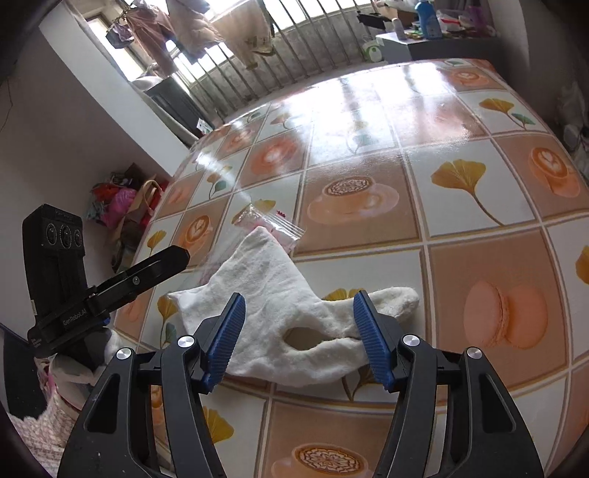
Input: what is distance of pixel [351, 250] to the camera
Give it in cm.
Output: Somewhere near 14.9 cm.
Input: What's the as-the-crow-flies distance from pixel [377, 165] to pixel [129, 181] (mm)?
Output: 1502 mm
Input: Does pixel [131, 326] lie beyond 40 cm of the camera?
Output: No
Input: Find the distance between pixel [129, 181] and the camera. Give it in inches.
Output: 42.6 in or so.
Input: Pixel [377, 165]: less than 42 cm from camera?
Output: Yes
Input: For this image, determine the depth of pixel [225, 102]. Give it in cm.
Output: About 207.4 cm.
